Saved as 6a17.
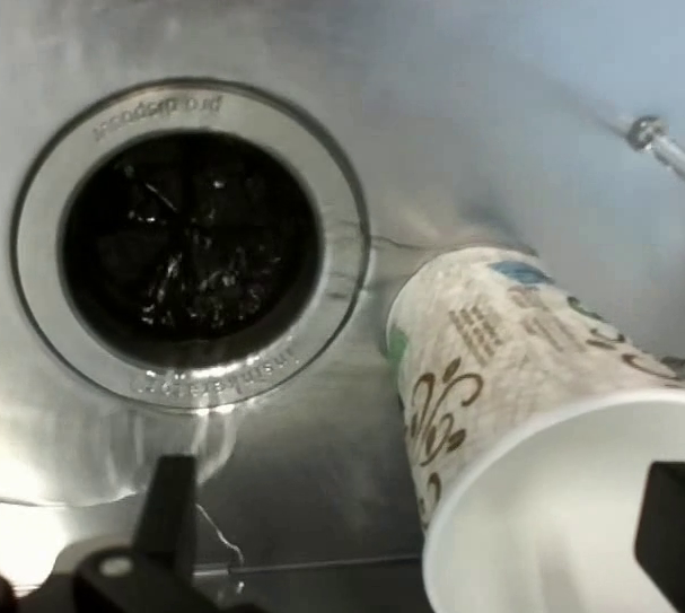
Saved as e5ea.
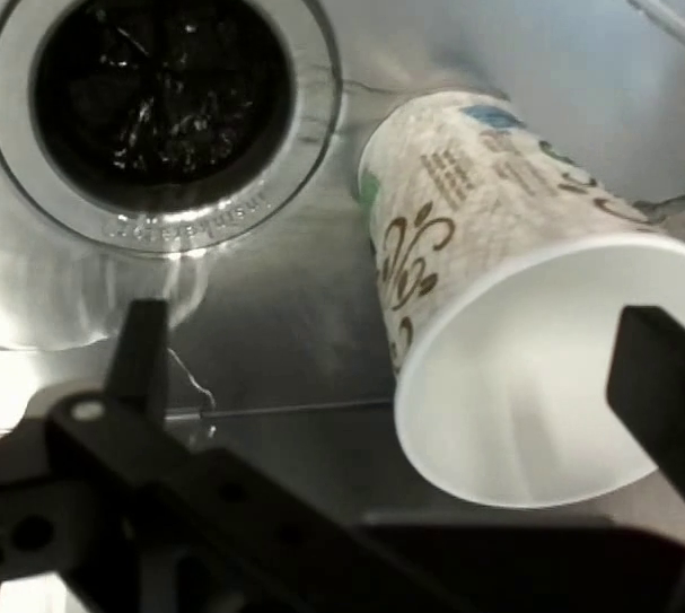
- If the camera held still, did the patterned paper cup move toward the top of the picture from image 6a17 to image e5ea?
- yes
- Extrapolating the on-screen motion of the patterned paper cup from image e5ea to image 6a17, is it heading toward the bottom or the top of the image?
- the bottom
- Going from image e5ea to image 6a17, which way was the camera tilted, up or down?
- up
